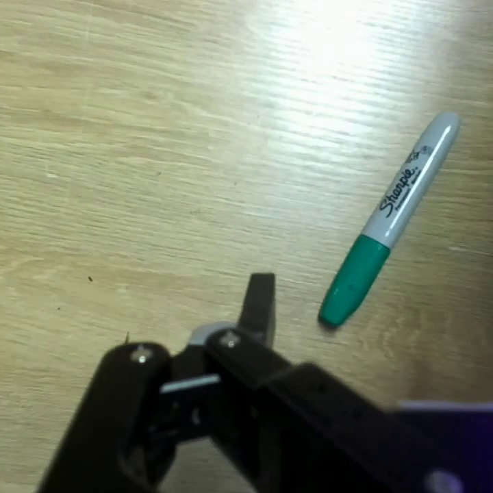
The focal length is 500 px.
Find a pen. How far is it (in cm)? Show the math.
Position in the image: (391, 216)
Opposite edges: (327, 325), (450, 112)
Apparent size = √((450 − 327)² + (325 − 112)²) = 246 px
True size ≈ 13.9 cm
Distance = focal length × true size / apparent size = 500 × 13.9 / 246 = 28.3 cm
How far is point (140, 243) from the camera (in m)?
0.286
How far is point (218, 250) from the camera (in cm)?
28.8
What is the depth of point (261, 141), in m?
0.290
